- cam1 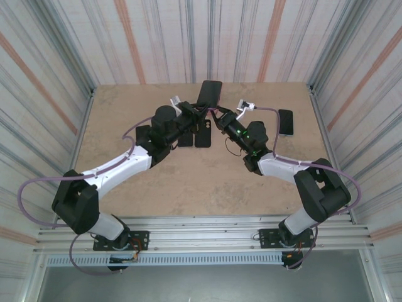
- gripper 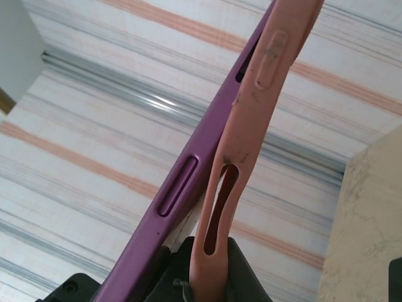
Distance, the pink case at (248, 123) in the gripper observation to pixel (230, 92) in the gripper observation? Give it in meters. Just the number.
0.012
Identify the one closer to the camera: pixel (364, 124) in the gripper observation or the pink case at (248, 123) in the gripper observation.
pink case at (248, 123) in the gripper observation
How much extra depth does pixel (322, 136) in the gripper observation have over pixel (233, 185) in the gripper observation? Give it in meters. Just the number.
0.632
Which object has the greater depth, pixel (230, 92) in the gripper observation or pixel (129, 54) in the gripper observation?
pixel (129, 54) in the gripper observation
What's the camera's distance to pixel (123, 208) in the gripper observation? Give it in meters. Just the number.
0.735
